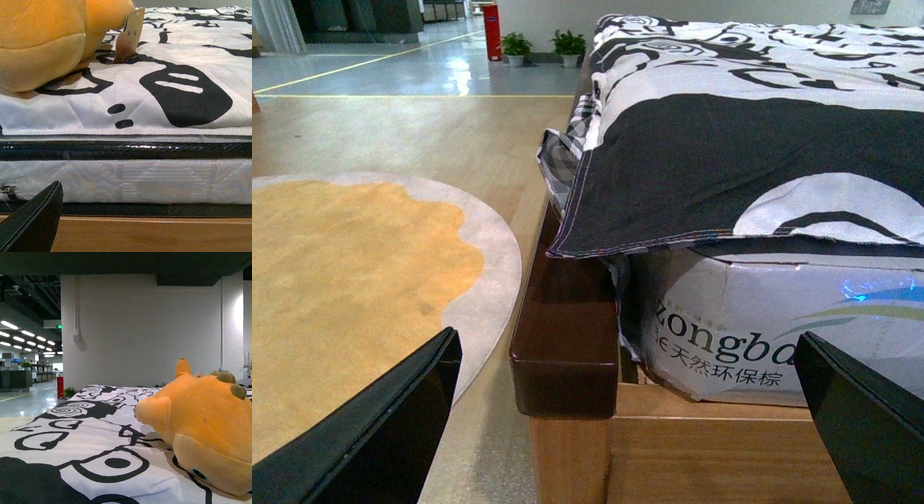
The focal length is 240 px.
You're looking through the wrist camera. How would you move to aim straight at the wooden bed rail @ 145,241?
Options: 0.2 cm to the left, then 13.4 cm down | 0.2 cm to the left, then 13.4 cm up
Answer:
0.2 cm to the left, then 13.4 cm down
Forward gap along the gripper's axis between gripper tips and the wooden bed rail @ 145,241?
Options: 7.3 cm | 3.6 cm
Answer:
7.3 cm
